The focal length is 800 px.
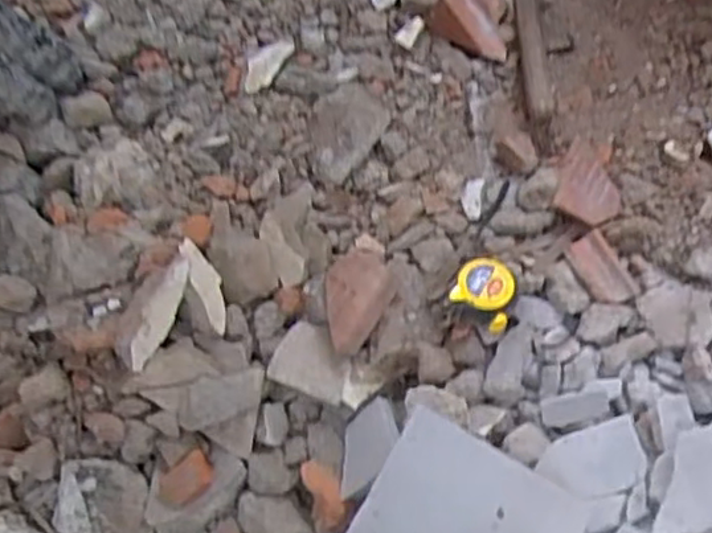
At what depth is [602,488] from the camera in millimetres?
839

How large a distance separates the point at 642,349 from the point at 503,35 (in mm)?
481

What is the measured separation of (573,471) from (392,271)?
0.31 meters

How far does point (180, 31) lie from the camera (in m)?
1.17

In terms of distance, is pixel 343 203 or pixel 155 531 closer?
pixel 155 531

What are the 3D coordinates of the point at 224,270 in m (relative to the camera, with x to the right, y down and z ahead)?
(-0.160, 0.004, 0.984)

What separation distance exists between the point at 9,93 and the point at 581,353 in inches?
31.24

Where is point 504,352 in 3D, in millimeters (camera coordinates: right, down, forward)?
(175, 100, 934)

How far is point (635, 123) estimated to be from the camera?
105.7 centimetres

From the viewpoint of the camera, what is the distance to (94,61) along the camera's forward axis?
114.4 cm

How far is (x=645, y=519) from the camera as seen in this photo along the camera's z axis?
32.14 inches

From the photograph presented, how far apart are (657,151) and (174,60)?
695mm

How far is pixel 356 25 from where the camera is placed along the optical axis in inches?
45.28

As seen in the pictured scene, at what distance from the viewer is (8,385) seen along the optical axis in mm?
1027

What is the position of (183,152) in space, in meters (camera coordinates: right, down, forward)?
(-0.235, -0.156, 1.092)

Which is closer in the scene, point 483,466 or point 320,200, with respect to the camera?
point 483,466

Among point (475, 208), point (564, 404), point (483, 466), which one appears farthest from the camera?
point (475, 208)

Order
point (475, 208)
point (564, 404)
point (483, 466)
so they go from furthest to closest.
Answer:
point (475, 208) > point (564, 404) > point (483, 466)

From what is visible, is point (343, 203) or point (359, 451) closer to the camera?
point (359, 451)

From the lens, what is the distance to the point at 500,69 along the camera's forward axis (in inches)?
42.74

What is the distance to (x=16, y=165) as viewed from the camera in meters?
1.11

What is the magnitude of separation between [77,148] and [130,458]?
44.8 cm

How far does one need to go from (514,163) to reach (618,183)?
137 mm
